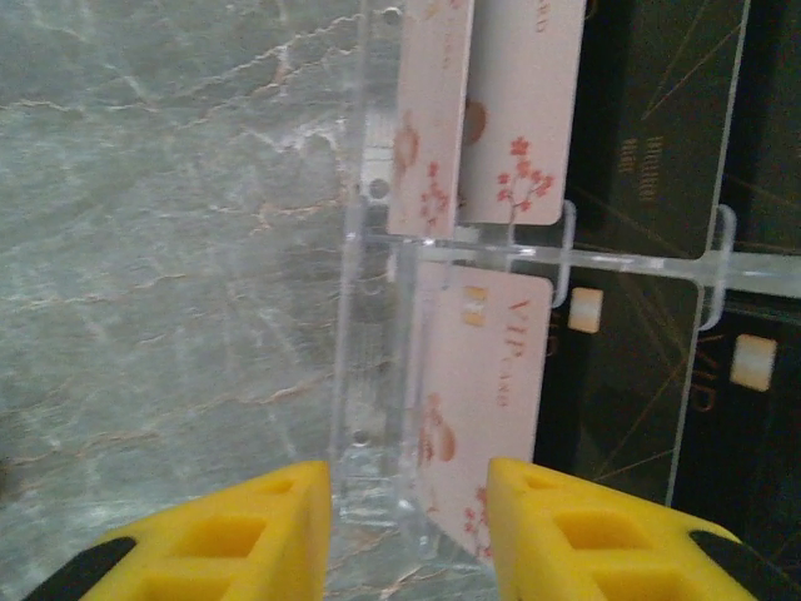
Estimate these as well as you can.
**Question:** Are the gripper and the pale pink VIP card @ (527,43) aligned to within 3.8cm? (Y/N)
**Answer:** N

**Question:** the move, not forward, that aims the claw at the dark card @ (660,59)? Answer in a sentence.
**Answer:** Slide 5.8cm right and 7.3cm up.

**Question:** How far must I push the gripper forward so the fingertips line up with the pale pink VIP card @ (527,43)? Tell me briefly.
**Answer:** Close to 7.7cm.

**Question:** How far must you still advance to be level with the thin credit card @ (621,337)? Tell me briefly.
**Answer:** Estimated 3.5cm.

**Question:** how far ahead along the gripper direction is the dark card @ (660,59)
Tell me briefly.
**Answer:** 5.4cm more.

